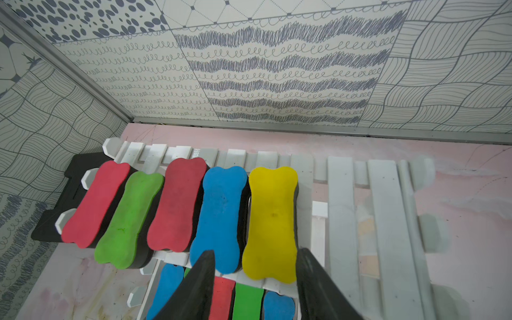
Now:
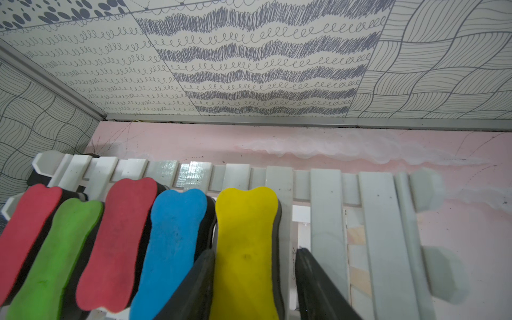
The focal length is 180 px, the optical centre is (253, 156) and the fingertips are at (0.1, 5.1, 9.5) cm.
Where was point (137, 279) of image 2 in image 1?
[194, 228]
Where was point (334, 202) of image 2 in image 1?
[347, 182]
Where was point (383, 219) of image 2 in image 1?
[387, 195]
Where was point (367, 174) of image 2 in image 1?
[374, 161]
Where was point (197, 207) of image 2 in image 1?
[239, 179]
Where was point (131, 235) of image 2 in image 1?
[188, 198]
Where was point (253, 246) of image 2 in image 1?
[279, 207]
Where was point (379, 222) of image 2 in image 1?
[384, 197]
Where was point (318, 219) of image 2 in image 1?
[333, 194]
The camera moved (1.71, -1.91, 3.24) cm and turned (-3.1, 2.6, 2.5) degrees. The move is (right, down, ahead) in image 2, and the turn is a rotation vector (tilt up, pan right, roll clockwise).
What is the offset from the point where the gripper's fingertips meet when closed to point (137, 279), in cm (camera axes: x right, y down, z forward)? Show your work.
Same point in image 1: (194, 228)
Lens distortion: small
With the camera's turn undone = (194, 228) rotated by (3.1, -2.6, -2.5) degrees = (189, 221)
Disparity in y = 221 - 279 = -58 px
Pixels from centre = 221 - 156 = 65 px
Depth = (focal length · move down - pixels from centre · move ahead) / disparity = (180 · (-1.91) - 65 · 3.24) / (-58) = (-343.8 - 210.6) / (-58) = -554.4 / (-58) = 9.6 cm
Right of the camera ≈ -6.2 cm
Down from the camera ≈ 6.1 cm
From the fingertips = (right, down, depth) - fingertips = (-6.2, 6.1, 9.6) - (0.1, 5.1, 9.5) = (-6.3, 1.0, 0.1) cm
Between the fingers? no
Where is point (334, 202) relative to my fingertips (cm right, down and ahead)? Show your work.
Same point in image 1: (347, 182)
Lens distortion: small
With the camera's turn undone = (347, 182) rotated by (3.1, -2.6, -2.5) degrees = (337, 168)
Disparity in y = 168 - 202 = -34 px
Pixels from centre = 168 - 156 = 12 px
Depth = (focal length · move down - pixels from centre · move ahead) / disparity = (180 · (-1.91) - 12 · 3.24) / (-34) = (-343.8 - 38.88) / (-34) = -382.68 / (-34) = 11.3 cm
Right of the camera ≈ 5.1 cm
Down from the camera ≈ 2.7 cm
From the fingertips = (right, down, depth) - fingertips = (5.1, 2.7, 11.3) - (0.1, 5.1, 9.5) = (5.0, -2.4, 1.8) cm
Between the fingers? no
